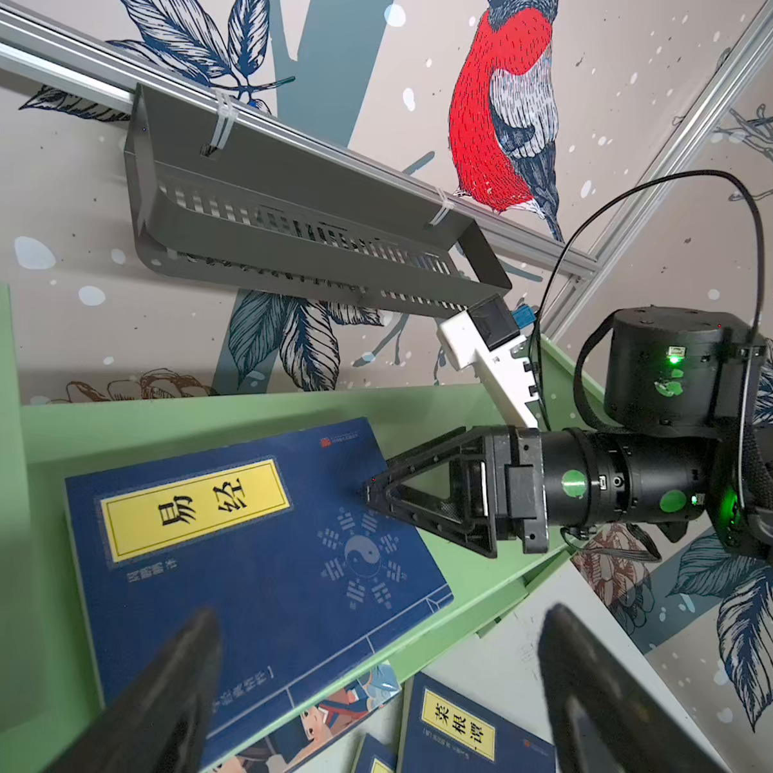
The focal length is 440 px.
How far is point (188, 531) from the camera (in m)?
0.220
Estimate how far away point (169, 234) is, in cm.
29.7
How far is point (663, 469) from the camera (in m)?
0.258
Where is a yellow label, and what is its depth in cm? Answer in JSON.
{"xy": [159, 516], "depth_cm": 21.8}
